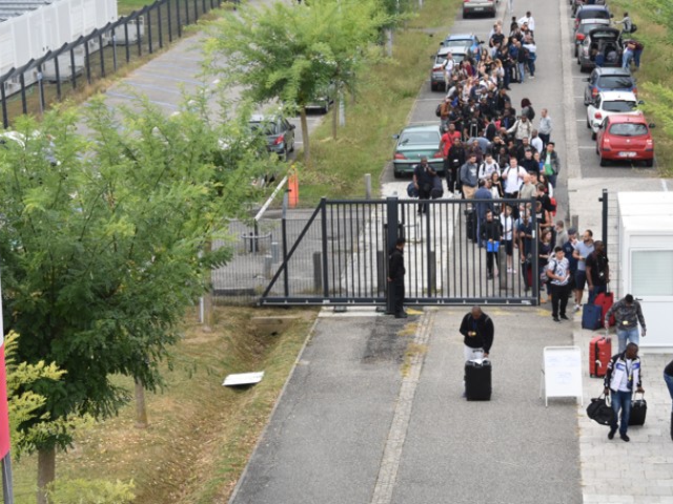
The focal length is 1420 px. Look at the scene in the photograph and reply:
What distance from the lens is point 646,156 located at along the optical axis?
35749 mm

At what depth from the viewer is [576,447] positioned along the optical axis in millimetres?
18243

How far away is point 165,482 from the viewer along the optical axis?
722 inches

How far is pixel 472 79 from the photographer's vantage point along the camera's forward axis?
3947cm

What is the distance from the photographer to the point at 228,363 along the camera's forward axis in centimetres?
2303

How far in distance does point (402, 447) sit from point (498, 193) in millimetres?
11210

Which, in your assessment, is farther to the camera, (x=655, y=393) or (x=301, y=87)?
(x=301, y=87)

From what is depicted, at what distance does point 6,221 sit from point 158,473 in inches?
226

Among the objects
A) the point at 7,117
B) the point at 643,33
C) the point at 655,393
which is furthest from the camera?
the point at 643,33

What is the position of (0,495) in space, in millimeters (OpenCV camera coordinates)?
(-2779, 2014, 11690)

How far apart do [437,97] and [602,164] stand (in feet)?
38.6

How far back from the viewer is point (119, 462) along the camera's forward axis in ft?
60.7

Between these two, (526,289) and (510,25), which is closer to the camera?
(526,289)

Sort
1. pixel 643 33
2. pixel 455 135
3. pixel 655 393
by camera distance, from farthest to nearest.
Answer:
pixel 643 33 → pixel 455 135 → pixel 655 393

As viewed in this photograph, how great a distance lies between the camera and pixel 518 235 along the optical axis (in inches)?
979

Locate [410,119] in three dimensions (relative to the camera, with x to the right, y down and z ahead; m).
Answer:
(2.28, -4.10, 43.61)

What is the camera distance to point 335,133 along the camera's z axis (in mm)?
41251

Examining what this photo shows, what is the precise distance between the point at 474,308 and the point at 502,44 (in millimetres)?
28641

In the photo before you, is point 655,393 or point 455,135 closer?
point 655,393

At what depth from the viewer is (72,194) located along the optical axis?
15.0 metres

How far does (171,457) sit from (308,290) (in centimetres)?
692

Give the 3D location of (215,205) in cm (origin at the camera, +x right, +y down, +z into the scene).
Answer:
(-173, -67, 2017)

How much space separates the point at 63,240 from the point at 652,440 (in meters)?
8.73
